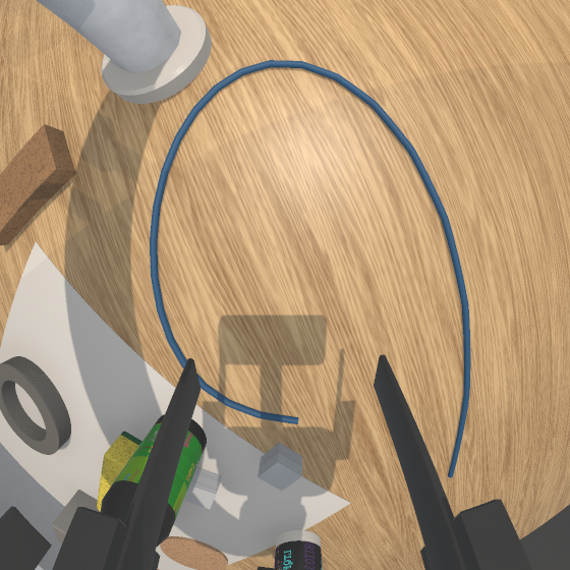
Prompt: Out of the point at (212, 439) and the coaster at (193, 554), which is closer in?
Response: The point at (212, 439) is closer.

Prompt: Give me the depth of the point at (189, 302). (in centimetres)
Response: About 20.6 cm.

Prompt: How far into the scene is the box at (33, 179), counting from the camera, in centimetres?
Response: It's 16.6 cm away.

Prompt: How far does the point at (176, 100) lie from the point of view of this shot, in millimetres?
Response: The camera is 181 mm from the point at (176, 100).

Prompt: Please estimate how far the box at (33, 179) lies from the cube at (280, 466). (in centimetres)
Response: That's roughly 30.0 cm.

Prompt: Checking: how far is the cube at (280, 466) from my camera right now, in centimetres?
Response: Maybe 19.8 cm.

